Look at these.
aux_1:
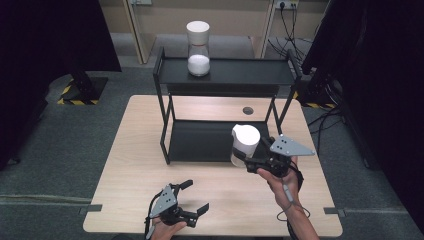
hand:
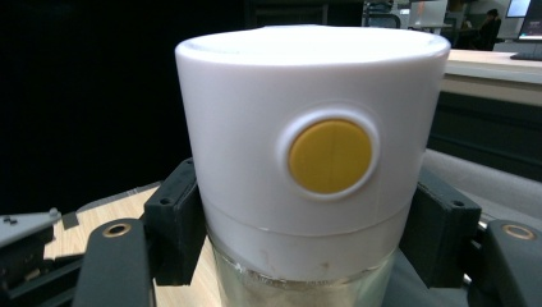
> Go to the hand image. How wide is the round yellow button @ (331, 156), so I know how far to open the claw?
0.015 metres
